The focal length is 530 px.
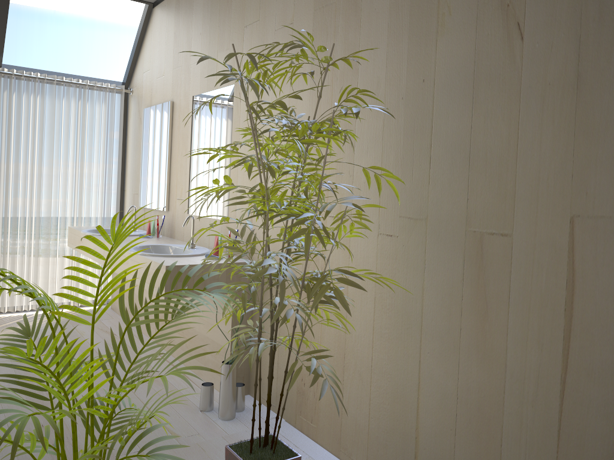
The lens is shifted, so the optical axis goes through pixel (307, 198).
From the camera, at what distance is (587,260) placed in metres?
1.52

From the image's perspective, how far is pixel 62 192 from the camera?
15.7 feet

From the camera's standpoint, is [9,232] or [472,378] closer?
[472,378]

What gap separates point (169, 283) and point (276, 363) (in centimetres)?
71

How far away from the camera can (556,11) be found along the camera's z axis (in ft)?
5.30

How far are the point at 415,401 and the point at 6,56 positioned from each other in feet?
47.6

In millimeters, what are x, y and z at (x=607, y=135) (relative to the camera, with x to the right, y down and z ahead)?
(838, -176, 1482)

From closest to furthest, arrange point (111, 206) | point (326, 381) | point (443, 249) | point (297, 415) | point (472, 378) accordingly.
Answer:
point (326, 381) → point (472, 378) → point (443, 249) → point (297, 415) → point (111, 206)

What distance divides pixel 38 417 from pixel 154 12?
3.32 meters

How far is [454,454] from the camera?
1875 millimetres

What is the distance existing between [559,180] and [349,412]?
1.37 metres

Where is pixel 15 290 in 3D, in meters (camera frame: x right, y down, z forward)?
(-0.82, 0.26, 1.50)

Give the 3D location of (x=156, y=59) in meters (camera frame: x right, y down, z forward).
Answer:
(-1.28, -1.18, 4.52)

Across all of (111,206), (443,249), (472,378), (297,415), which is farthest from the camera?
(111,206)

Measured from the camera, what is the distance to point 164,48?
437 centimetres

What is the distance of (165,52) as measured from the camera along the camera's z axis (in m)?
4.36

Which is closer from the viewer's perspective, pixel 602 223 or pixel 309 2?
pixel 602 223

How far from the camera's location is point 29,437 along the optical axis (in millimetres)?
1563

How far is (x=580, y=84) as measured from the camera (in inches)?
60.9

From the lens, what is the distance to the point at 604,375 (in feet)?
4.82

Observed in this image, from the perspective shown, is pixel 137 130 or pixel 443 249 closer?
pixel 443 249

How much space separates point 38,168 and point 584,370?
4.51 m

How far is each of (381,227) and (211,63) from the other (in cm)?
199
